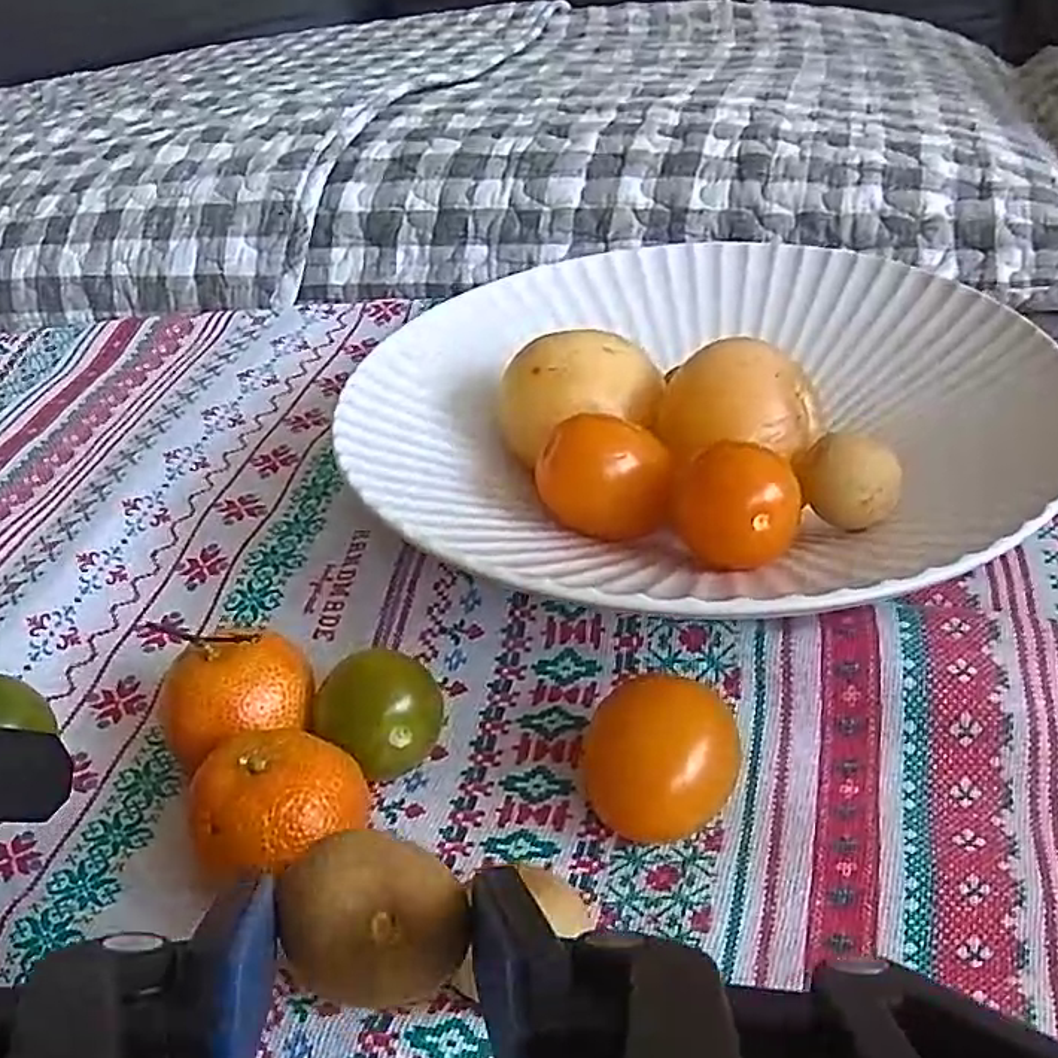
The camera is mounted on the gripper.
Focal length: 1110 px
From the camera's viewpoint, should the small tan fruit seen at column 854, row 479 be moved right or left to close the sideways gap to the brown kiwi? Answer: Left.
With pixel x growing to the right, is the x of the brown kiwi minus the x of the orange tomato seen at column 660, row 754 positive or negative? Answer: Negative.
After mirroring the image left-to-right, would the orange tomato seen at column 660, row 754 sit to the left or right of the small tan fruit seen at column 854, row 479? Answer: Right.
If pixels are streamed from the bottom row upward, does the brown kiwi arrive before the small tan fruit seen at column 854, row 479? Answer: Yes.
